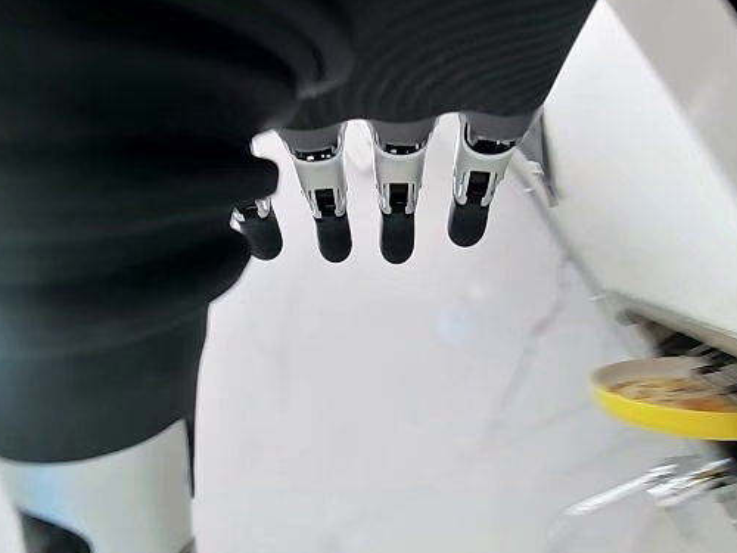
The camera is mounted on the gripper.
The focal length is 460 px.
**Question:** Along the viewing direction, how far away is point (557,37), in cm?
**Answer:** roughly 8.4 cm

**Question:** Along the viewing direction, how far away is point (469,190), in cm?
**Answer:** roughly 16.4 cm

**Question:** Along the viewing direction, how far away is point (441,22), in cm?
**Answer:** roughly 7.5 cm

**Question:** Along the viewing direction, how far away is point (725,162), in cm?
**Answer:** roughly 25.2 cm

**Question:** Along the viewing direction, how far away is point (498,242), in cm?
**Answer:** roughly 72.0 cm

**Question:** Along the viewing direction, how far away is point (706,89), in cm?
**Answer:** roughly 23.5 cm

